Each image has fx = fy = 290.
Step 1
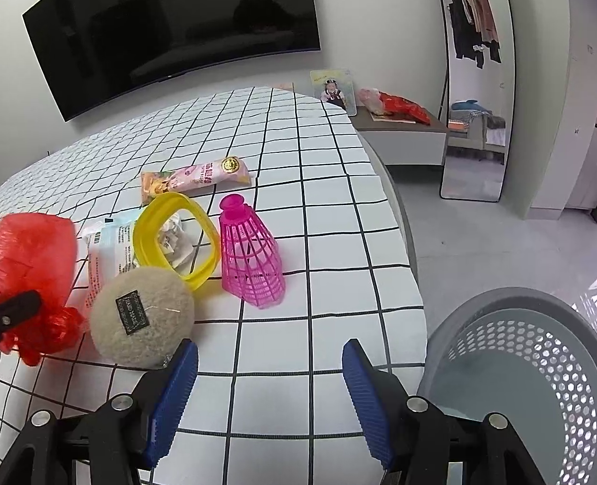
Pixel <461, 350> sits 24.9 cm from the camera.
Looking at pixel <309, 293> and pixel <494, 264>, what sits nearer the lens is pixel <309, 293>.
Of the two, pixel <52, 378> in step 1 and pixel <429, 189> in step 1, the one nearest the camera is pixel <52, 378> in step 1.
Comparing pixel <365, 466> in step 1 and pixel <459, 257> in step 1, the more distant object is pixel <459, 257> in step 1.
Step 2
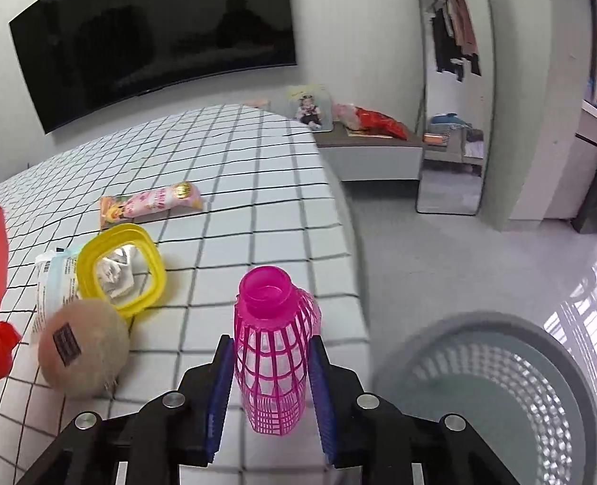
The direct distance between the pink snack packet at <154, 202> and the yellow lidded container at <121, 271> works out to 9.0 cm.
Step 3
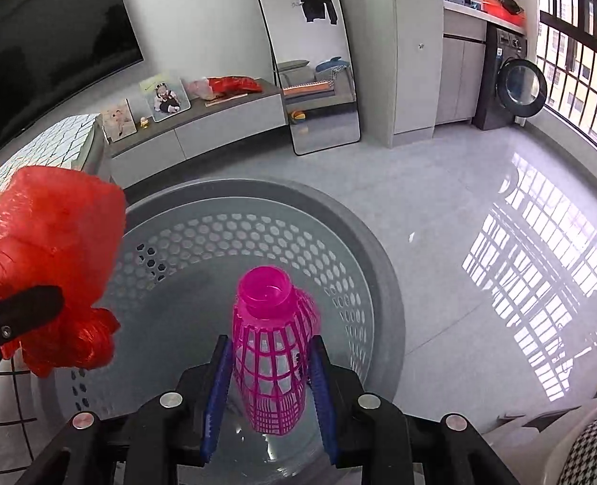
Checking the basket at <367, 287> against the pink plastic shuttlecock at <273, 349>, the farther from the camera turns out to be the basket.
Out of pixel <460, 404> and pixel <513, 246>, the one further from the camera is pixel <513, 246>.
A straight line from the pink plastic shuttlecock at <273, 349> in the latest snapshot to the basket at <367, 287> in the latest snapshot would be 10.2 cm long.
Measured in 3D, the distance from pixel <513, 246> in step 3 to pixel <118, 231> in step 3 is 139.7 cm.
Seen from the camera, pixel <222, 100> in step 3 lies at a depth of 125.8 cm.
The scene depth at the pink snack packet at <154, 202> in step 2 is 27.1 cm.
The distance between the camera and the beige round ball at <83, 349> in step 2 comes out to 12.9 cm.
